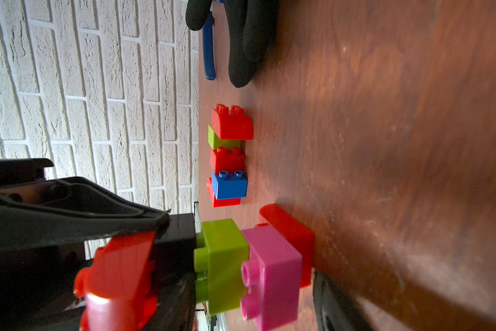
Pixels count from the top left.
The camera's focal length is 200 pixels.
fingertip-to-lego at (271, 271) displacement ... 0.2 inches right, 0.7 inches up, 0.3 inches back.
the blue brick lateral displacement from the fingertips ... 1.2 inches left.
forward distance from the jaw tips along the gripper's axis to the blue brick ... 4.2 inches.
